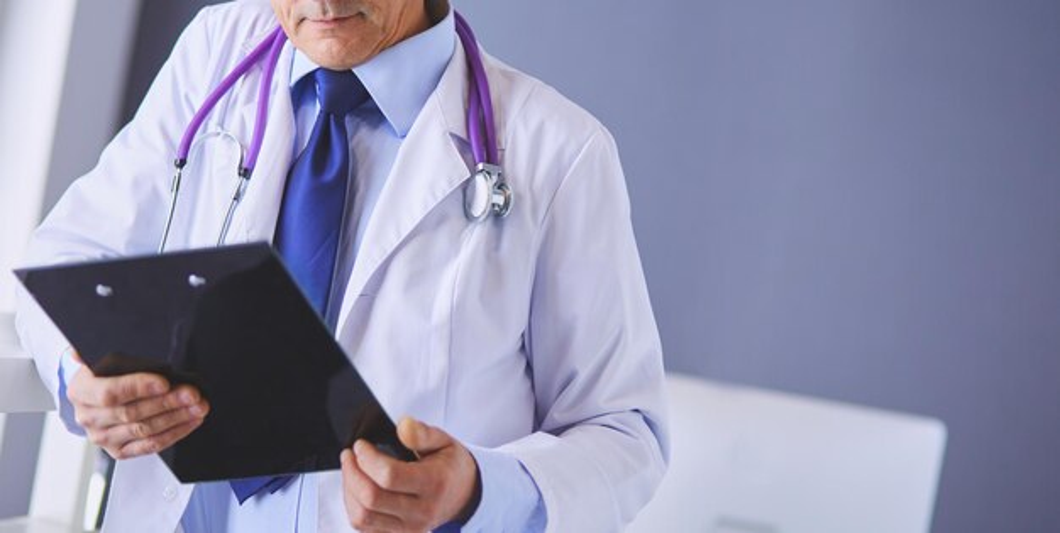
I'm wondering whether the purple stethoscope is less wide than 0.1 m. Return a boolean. false
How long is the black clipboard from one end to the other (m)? 0.34
